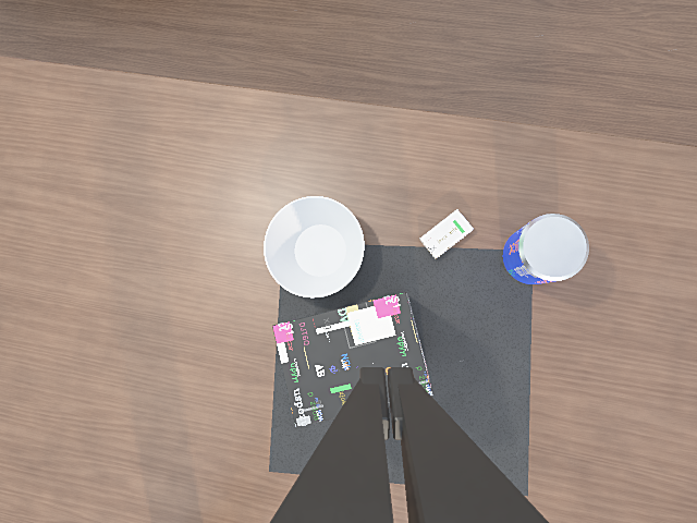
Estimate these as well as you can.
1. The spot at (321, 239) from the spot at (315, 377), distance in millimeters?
268
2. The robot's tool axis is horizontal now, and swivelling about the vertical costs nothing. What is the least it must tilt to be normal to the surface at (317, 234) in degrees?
90
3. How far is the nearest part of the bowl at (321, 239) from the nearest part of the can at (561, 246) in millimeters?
176
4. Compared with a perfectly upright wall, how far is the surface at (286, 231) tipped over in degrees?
31
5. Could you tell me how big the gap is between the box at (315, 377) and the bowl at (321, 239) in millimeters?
23
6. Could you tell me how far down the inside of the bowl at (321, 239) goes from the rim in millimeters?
48
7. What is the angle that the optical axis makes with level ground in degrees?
81
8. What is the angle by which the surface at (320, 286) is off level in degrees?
60
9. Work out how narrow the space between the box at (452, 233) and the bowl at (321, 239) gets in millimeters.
79
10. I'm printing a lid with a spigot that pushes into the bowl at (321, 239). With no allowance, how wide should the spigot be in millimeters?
126
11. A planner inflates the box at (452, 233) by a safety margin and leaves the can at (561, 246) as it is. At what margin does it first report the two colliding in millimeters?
45
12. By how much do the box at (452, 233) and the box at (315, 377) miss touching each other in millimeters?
60
